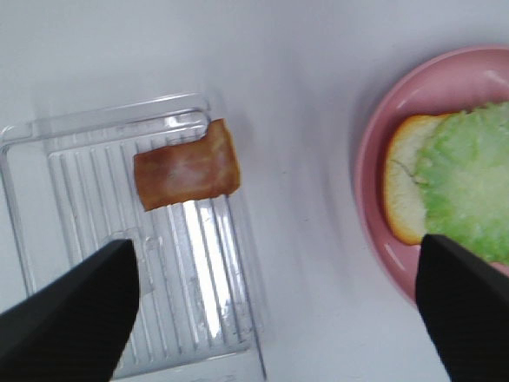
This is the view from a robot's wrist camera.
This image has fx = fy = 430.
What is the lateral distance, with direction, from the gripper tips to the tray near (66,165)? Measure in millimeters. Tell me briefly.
151 mm left.
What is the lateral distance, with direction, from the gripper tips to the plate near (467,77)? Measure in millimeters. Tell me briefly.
146 mm right.
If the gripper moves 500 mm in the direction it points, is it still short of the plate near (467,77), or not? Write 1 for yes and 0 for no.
0
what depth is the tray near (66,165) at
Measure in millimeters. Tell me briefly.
Depth: 316 mm.
